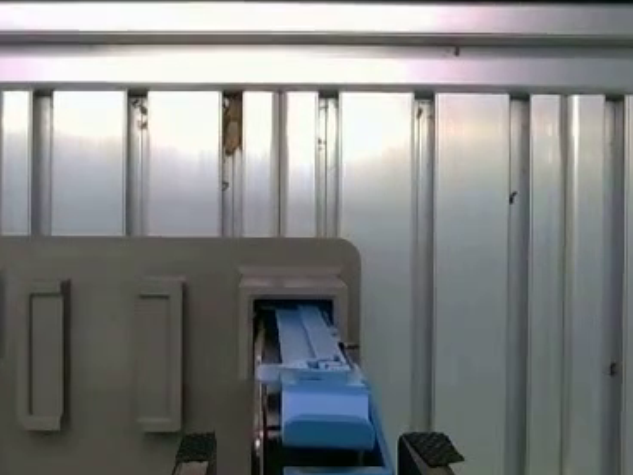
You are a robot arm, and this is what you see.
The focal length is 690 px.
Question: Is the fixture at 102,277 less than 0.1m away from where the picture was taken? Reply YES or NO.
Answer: NO

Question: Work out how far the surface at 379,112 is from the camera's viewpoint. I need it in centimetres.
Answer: 28.5cm

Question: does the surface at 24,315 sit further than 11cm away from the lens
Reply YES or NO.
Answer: YES

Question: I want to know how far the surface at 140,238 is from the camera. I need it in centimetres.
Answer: 27.3cm

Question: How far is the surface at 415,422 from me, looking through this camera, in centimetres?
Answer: 29.2cm

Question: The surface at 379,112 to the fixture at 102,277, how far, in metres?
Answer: 0.132m

